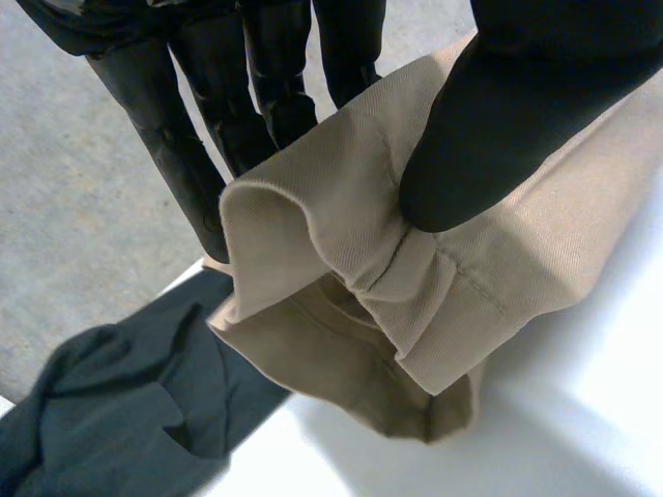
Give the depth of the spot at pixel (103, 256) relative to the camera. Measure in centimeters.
61.0 centimeters
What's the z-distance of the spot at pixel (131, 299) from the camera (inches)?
25.1 inches
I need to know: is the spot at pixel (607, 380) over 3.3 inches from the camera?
Yep
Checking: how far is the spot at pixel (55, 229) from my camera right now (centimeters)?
57.8 centimeters
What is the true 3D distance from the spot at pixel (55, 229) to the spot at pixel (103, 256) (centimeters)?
7.2 centimeters
